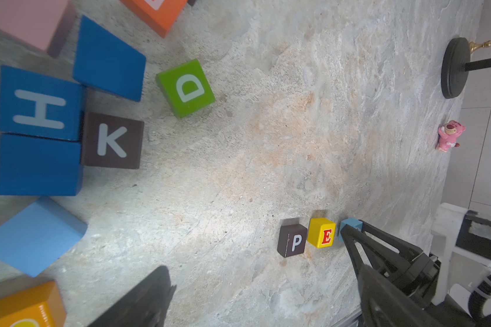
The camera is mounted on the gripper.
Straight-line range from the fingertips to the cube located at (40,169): 12.7 cm.
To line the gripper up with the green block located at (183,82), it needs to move 5.6 cm left.
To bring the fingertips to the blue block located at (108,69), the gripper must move 8.8 cm left, 8.1 cm up and 5.7 cm forward.
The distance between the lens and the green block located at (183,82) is 13.2 cm.
